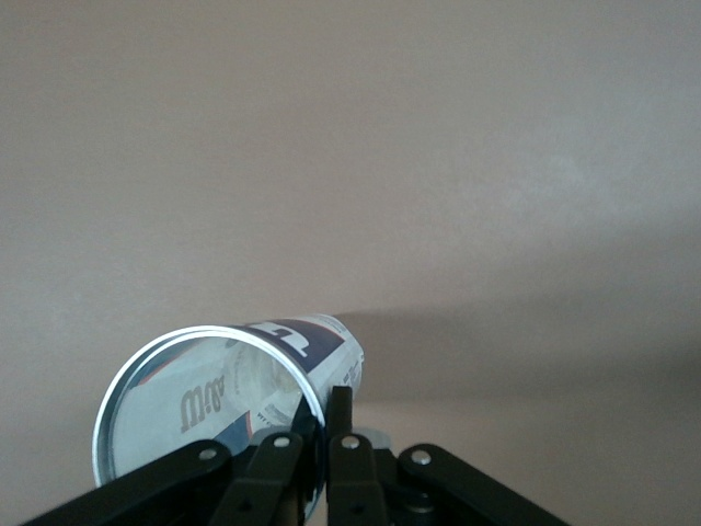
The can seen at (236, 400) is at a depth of 0.209m.
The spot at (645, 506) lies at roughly 0.328m from the camera.
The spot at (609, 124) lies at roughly 0.347m from the camera.
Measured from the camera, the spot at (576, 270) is 0.342m away.
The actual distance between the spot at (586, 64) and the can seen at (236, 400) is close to 0.373m.
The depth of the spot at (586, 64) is 0.351m.
